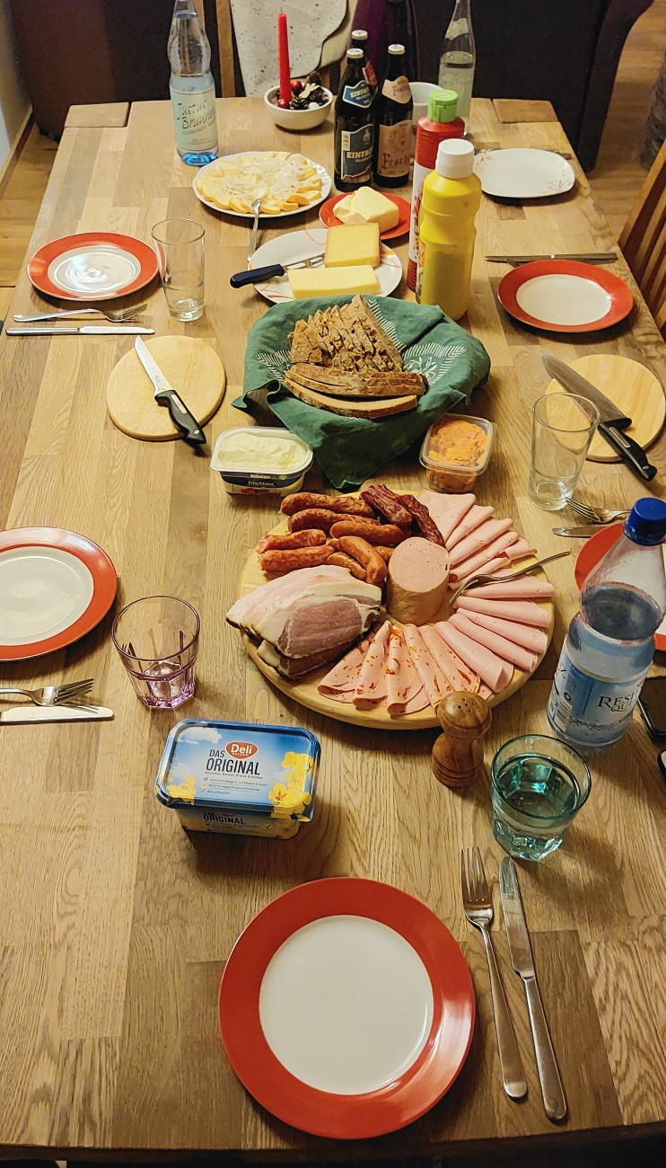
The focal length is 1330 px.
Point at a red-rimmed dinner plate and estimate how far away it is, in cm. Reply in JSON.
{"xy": [346, 1008], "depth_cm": 110.3}
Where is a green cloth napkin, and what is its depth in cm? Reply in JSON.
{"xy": [366, 436], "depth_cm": 157.9}
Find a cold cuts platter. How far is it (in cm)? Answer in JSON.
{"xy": [390, 606], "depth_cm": 139.3}
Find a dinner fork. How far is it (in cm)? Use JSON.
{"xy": [501, 1009], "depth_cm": 109.8}
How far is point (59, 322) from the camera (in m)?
1.857
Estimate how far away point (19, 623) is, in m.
1.408
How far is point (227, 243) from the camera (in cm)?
203.2
